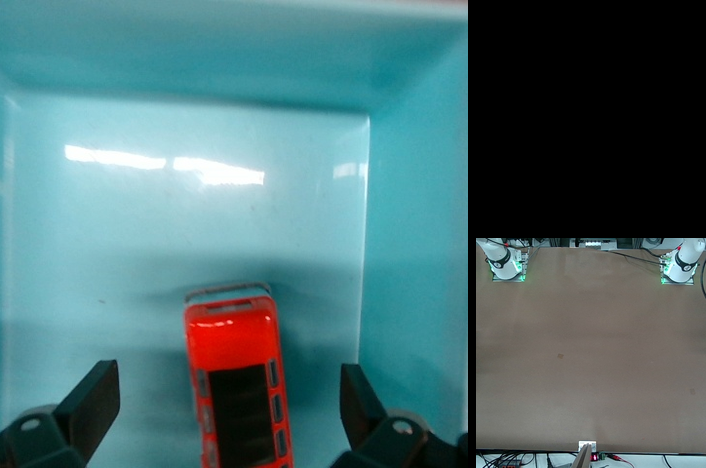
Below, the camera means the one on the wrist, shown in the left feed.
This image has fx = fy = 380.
Input: If you measured from the camera, would pixel (434, 450) or pixel (434, 189) be closer?
[1] pixel (434, 189)
[2] pixel (434, 450)
Output: [2]
Input: What's the depth of pixel (451, 300) in this frame?
[1] 26.8 centimeters
[2] 49.1 centimeters
[3] 14.7 centimeters
[4] 8.0 centimeters
Output: [3]
Input: Where along the depth axis is the bus near (236, 385), counting from the camera?
[1] 9.5 centimeters
[2] 18.2 centimeters
Output: [2]
Input: Tell me how far it is between pixel (434, 450) and pixel (52, 356).
[1] 21.2 centimeters
[2] 31.0 centimeters
Output: [1]
Input: Pixel (71, 259) is it farther from camera than the box near (421, 234)?
[1] No
[2] Yes
Output: [2]
Input: Guess how far pixel (34, 244) is from the lens.
[1] 23.0 centimeters
[2] 51.3 centimeters
[3] 34.4 centimeters
Output: [1]
